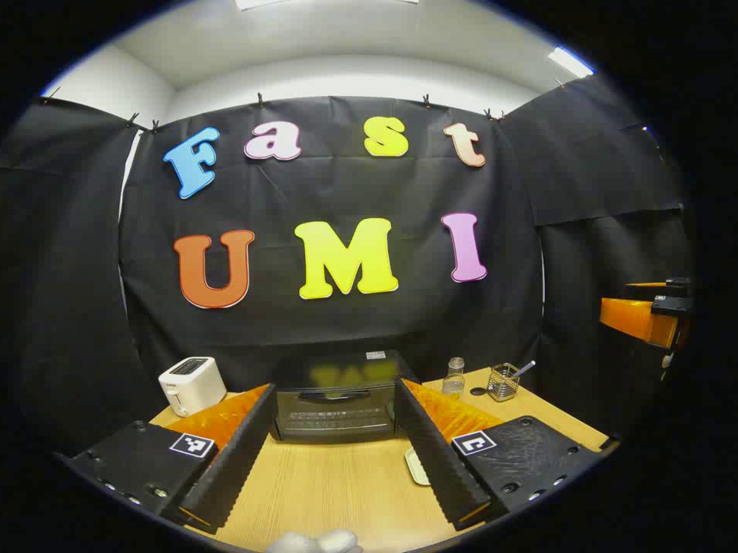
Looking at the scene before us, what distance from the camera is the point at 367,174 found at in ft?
2.75

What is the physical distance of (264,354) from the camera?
708 mm

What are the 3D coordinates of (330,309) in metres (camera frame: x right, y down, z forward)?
(-0.122, 0.123, 0.778)

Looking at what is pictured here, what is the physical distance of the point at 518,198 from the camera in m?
0.91

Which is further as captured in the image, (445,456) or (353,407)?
(353,407)

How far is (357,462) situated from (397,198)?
2.965 ft

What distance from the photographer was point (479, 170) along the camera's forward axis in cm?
90.3

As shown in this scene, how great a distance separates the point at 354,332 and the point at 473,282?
19.11 inches

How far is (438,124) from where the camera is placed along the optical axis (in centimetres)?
89.9

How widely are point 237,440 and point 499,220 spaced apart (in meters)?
1.08

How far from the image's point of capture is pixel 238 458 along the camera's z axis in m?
0.06

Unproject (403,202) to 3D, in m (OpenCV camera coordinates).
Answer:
(0.130, -0.305, 0.854)

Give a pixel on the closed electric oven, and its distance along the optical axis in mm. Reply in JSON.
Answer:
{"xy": [336, 403], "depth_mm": 410}

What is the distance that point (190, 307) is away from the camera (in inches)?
25.46

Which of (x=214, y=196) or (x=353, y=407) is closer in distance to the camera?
(x=353, y=407)

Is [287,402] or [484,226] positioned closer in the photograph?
[287,402]

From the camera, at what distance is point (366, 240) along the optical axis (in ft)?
2.69

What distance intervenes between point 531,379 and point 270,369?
1.09m
